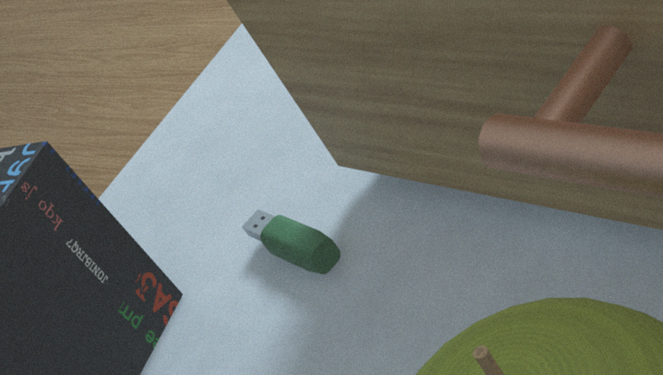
farther from lens, the point at column 651, row 68 or the plug at pixel column 294, row 241: the plug at pixel column 294, row 241
Euclidean the plug at pixel column 294, row 241–the point at column 407, row 24: 9.0 cm
farther object (the point at column 360, row 229 | the point at column 568, row 187): the point at column 360, row 229
the point at column 456, row 132 camera range: 27.2 cm
the point at column 407, row 24 camera range: 24.8 cm
measured depth of the point at column 74, row 302: 30.4 cm
measured depth of the point at column 620, row 208: 25.2 cm
the point at column 360, row 229 / the point at column 74, row 302 distance: 8.8 cm
